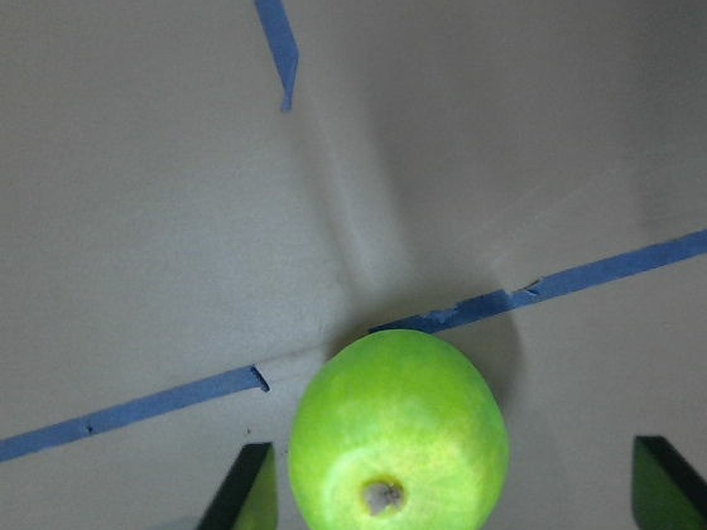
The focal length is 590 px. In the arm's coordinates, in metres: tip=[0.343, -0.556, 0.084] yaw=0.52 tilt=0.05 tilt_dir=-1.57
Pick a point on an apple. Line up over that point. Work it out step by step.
Apple: at (399, 437)
Spot straight below the gripper: (445, 396)
Offset right in the image ≈ -0.014 m
Offset up in the image ≈ -0.009 m
Image right, in the arm's axes = (cos(yaw), sin(yaw)) = (cos(0.52), sin(0.52)) = (0.868, 0.497)
Image up, in the arm's axes = (-sin(yaw), cos(yaw)) = (-0.497, 0.868)
Move = offset right × image right + offset up × image up = -0.014 × (0.868, 0.497) + (-0.009) × (-0.497, 0.868) = (-0.008, -0.015) m
New position = tip + move = (0.343, -0.556) + (-0.008, -0.015) = (0.335, -0.571) m
Length of the move = √((-0.008)² + (-0.015)²) = 0.017 m
Lined up before moving (within 0.02 m)? 0.017 < 0.02, so yes
